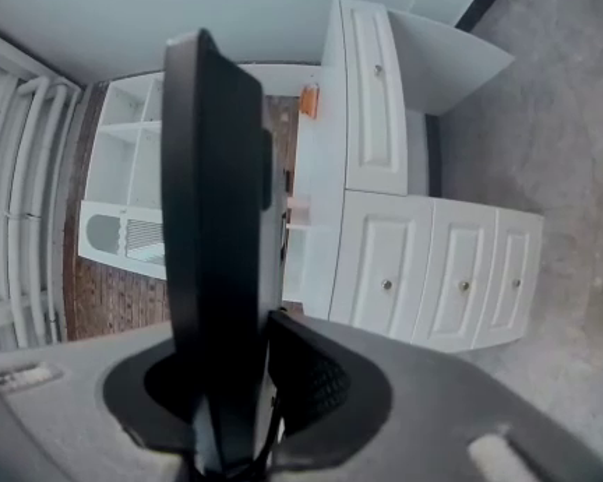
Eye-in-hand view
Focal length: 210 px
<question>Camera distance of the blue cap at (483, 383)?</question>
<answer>No blue cap in view.</answer>
<question>Can you tell if the spot at (77, 214) is closer to the camera than the desk at (388, 197)?</question>
<answer>No.</answer>
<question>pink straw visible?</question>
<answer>No.</answer>
<question>what depth is the spot at (210, 218) at</question>
<answer>5.1 centimeters.</answer>
<question>distance camera the spot at (362, 215)</question>
<answer>46.3 centimeters.</answer>
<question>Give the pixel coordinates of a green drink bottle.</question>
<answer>Not in this picture.</answer>
